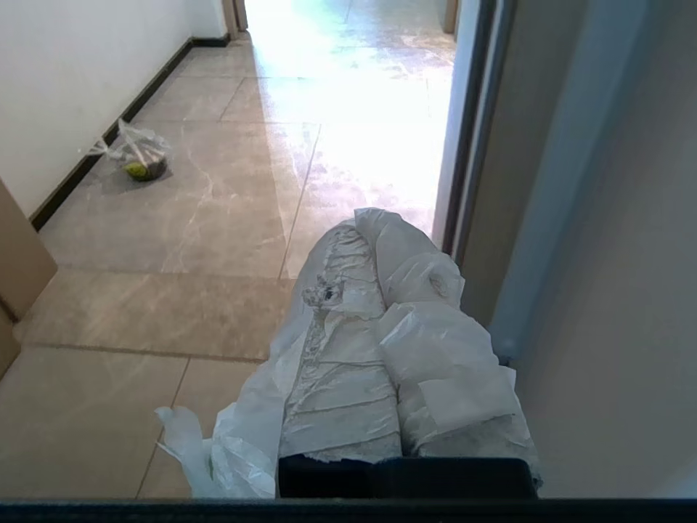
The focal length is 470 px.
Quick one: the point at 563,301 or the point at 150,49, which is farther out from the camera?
The point at 150,49
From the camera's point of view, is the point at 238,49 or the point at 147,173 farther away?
The point at 238,49
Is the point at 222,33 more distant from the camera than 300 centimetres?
No
